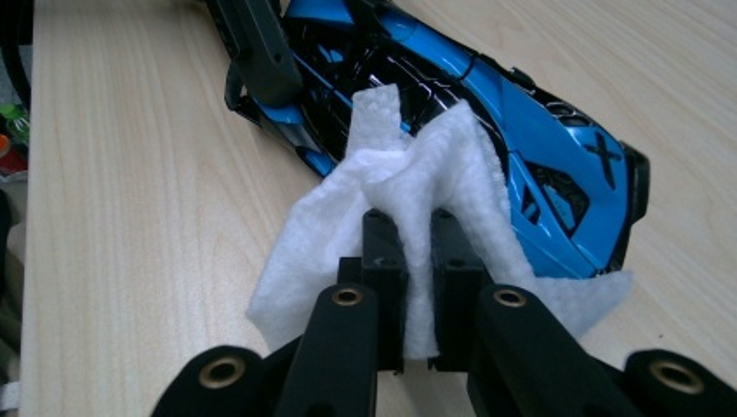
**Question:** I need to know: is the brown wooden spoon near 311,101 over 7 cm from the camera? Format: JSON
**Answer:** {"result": null}

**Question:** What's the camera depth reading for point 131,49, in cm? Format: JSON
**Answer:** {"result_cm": 20.9}

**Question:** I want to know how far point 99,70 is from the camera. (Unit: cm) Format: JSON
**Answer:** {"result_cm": 19.9}

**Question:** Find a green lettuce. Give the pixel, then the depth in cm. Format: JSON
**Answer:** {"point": null, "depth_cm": null}

